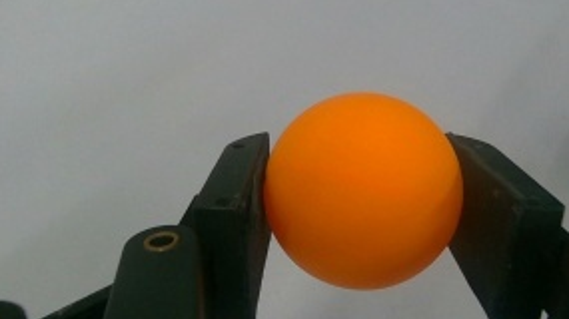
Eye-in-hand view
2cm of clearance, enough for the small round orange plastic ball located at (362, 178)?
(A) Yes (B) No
B
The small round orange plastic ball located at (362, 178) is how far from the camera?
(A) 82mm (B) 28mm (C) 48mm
A
